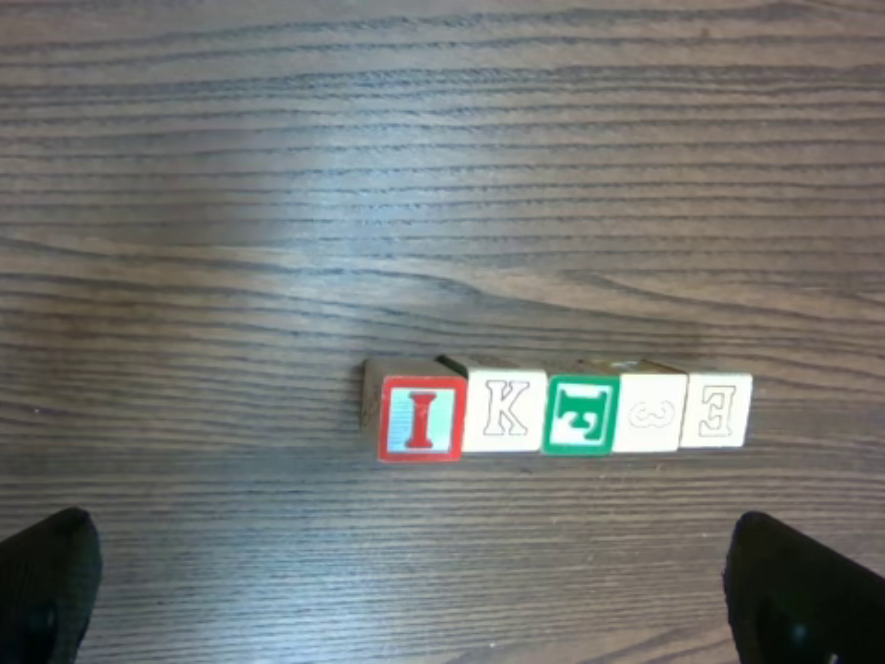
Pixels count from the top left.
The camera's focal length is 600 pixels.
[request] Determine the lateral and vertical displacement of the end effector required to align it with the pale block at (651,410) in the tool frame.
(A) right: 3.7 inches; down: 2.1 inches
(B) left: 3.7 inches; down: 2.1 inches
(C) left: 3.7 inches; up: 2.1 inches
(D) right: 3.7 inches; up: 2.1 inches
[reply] (A)
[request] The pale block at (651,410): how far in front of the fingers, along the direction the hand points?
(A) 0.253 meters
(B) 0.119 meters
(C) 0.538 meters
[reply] (B)
